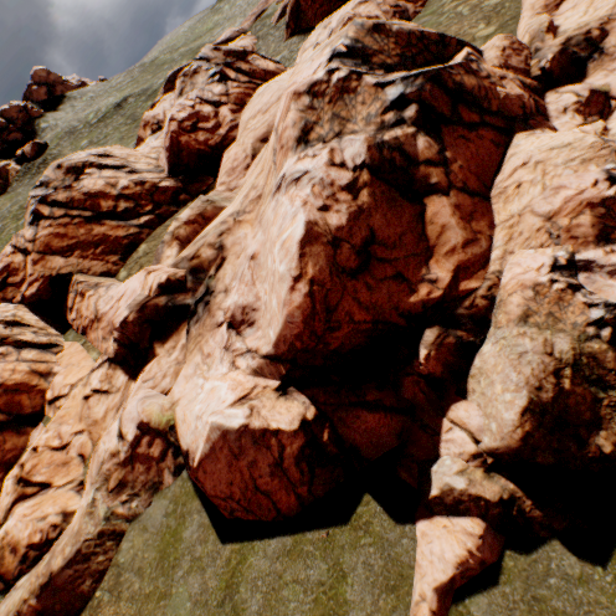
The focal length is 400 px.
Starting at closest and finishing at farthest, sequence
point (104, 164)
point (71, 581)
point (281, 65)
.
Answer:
1. point (71, 581)
2. point (104, 164)
3. point (281, 65)

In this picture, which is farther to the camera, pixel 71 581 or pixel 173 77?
pixel 173 77

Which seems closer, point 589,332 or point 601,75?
point 589,332

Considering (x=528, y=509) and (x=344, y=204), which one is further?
(x=344, y=204)

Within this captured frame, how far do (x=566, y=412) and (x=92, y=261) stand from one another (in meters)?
29.8

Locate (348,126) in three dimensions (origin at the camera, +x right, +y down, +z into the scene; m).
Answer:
(1.40, -6.27, 13.46)

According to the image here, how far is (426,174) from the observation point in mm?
11963

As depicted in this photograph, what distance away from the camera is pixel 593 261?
9.19m

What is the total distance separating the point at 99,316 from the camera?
80.1 feet

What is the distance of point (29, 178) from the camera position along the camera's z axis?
6148 cm

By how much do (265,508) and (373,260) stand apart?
26.2ft

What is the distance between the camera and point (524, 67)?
15565 millimetres

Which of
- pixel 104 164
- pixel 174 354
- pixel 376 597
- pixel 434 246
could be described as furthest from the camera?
pixel 104 164

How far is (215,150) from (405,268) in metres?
24.2

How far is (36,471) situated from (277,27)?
50355 millimetres

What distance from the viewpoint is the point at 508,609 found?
8.25 metres

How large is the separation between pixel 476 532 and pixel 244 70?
3595 centimetres

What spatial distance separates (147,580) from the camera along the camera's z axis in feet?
43.0

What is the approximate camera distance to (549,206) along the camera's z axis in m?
10.1

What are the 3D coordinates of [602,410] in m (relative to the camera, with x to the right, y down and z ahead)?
(6.25, 2.16, 8.35)

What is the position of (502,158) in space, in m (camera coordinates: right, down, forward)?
(6.37, -4.91, 12.73)

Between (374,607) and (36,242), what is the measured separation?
31.3 meters

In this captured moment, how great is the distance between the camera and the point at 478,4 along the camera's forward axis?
24569 mm
